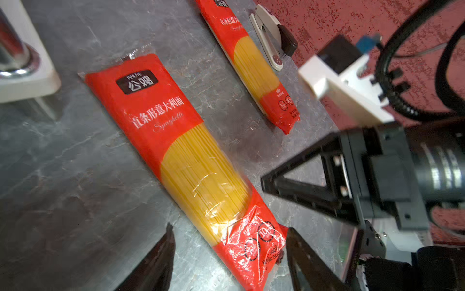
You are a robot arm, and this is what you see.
Tell me: which way should the gripper move sideways to avoid the long yellow cellophane spaghetti pack at (139, 94), left or right? right
In the photo, which way is away from the long yellow cellophane spaghetti pack at (139, 94) for the gripper, vertically speaking? down
Tell me: left or right, which way does the long red spaghetti pack at (255, 73) have to move in this photo to be in line with the gripper? left
To reach the long red spaghetti pack at (255, 73), which is stationary, would the long yellow cellophane spaghetti pack at (139, 94) move closer to the camera or farther from the camera? farther
Which vertical image direction gets the gripper lined up with the long red spaghetti pack at (255, 73)? up
